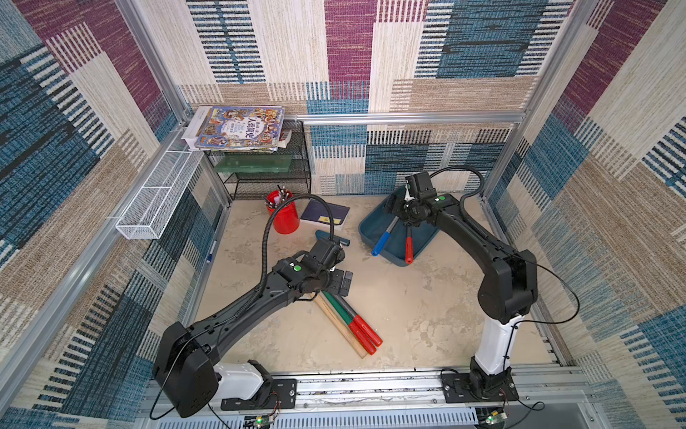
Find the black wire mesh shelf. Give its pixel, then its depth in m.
(299, 174), 1.170 m
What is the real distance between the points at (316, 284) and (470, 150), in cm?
88.2
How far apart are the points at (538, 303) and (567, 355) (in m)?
0.170
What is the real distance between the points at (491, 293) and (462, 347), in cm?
39.3
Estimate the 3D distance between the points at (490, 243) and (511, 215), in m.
0.674
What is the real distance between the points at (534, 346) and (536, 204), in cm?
46.9
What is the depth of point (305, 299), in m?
0.703
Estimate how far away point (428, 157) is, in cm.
113.2
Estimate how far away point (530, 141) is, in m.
0.974
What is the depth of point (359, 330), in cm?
83.9
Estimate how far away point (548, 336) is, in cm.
89.3
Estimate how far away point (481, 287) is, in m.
0.550
